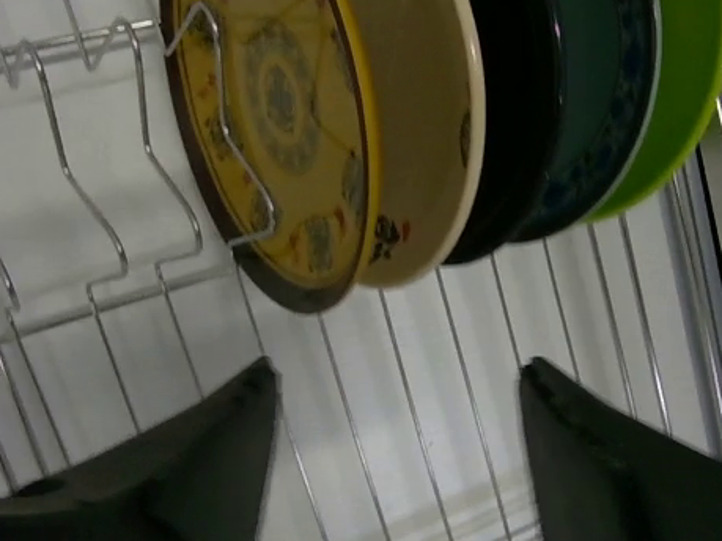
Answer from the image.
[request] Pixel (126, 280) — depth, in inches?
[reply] Approx. 11.4 inches.
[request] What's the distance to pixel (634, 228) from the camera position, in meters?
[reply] Approx. 0.347 meters.
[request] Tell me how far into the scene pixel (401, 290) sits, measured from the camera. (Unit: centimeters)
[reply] Approx. 31.8 centimeters.
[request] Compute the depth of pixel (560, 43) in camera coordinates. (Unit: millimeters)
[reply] Approx. 175 millimeters.
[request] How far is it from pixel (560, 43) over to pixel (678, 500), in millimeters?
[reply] Approx. 146 millimeters.
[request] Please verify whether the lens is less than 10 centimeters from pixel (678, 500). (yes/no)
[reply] Yes.
